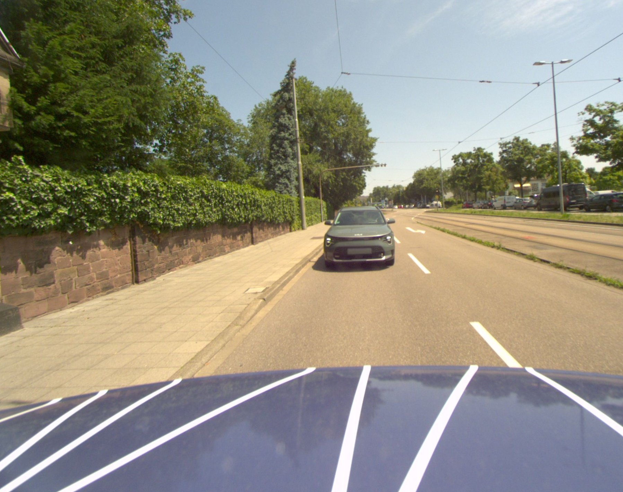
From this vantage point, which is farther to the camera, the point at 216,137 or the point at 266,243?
the point at 216,137

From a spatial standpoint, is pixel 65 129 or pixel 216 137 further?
pixel 216 137

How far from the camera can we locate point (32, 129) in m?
5.03

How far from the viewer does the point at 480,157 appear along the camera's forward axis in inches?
2341

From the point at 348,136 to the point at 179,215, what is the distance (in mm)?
30042

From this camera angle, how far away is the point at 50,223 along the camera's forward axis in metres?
5.42

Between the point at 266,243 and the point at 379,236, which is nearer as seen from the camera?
the point at 379,236

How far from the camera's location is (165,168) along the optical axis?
8.31 m

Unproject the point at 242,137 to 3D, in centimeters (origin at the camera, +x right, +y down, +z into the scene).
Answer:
(-647, -1086, 3204)

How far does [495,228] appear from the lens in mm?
15043

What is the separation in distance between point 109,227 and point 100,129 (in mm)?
1828

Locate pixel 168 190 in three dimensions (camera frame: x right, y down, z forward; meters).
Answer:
(-3.27, -1.37, 8.14)

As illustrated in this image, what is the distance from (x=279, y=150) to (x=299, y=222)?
26.1ft

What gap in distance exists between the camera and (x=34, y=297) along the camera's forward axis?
5.59 meters

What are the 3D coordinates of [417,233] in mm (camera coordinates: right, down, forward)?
(5776, -678, 16262)

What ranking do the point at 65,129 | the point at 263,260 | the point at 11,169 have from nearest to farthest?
the point at 11,169 < the point at 65,129 < the point at 263,260

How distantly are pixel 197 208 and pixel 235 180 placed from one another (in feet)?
76.9

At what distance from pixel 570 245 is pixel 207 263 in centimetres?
1129

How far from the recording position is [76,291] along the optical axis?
624 centimetres

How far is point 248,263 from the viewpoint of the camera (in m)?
10.3

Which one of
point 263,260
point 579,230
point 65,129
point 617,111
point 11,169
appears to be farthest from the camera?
point 617,111

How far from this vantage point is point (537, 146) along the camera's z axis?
35.6m

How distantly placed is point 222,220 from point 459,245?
27.2 feet
